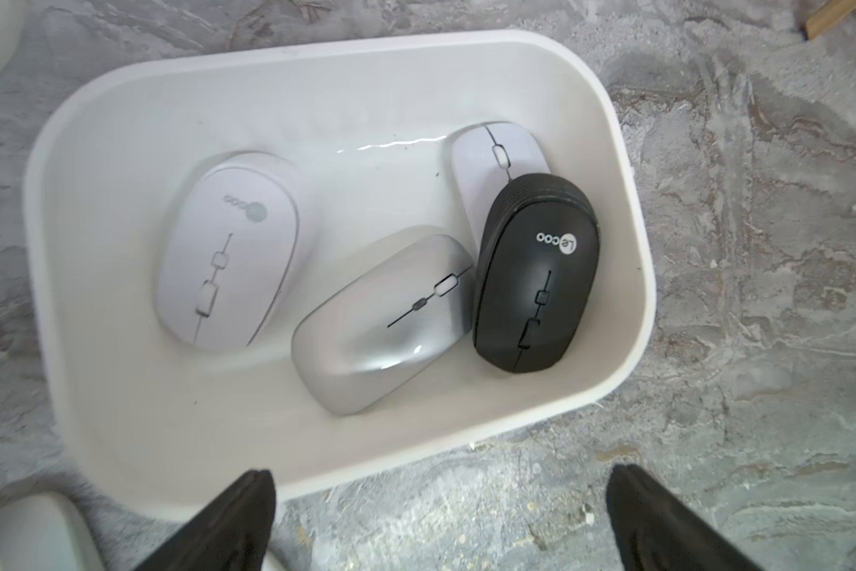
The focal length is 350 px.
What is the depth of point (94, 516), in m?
0.175
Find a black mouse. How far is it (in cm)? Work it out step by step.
Location: (538, 278)
Endpoints: (478, 261), (591, 286)
Size in pixels = sqrt((591 - 478)**2 + (286 - 261)**2) = 116 px
Actual size ~ 5.7 cm
Depth = focal length * actual size / size in pixels = 350 * 5.7 / 116 = 17.2 cm
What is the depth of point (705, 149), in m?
0.256
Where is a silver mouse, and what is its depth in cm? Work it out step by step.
Location: (377, 322)
Endpoints: (358, 278), (422, 369)
Size in pixels = sqrt((422 - 358)**2 + (369 - 278)**2) = 111 px
Actual size ~ 6.0 cm
Depth = focal length * actual size / size in pixels = 350 * 6.0 / 111 = 18.9 cm
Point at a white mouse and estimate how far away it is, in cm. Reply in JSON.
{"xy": [229, 251], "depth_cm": 17.2}
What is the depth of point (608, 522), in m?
0.221
